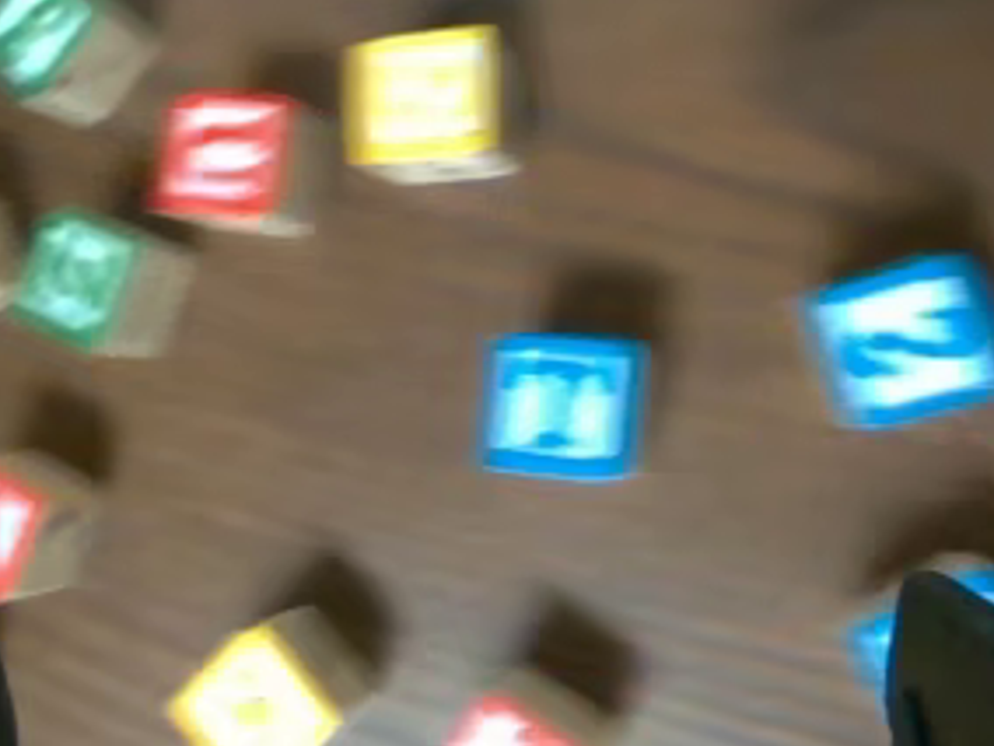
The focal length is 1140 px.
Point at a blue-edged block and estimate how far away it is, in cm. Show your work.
Location: (904, 323)
Endpoints: (886, 268), (934, 414)
Apparent size = sqrt((934 - 886)^2 + (414 - 268)^2) = 154 px
Physical size ≈ 3.1 cm
Depth = focal length * physical size / apparent size = 1140 * 3.1 / 154 = 22.9 cm
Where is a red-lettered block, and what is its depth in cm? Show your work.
Location: (243, 138)
Endpoints: (161, 149), (327, 172)
Apparent size = sqrt((327 - 161)^2 + (172 - 149)^2) = 168 px
Physical size ≈ 4.3 cm
Depth = focal length * physical size / apparent size = 1140 * 4.3 / 168 = 29.2 cm
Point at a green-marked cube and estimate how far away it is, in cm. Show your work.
Location: (103, 274)
Endpoints: (29, 262), (175, 310)
Apparent size = sqrt((175 - 29)^2 + (310 - 262)^2) = 154 px
Physical size ≈ 4.0 cm
Depth = focal length * physical size / apparent size = 1140 * 4.0 / 154 = 29.6 cm
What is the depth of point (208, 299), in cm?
31.4
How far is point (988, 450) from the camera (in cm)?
25.1
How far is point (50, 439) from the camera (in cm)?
32.5
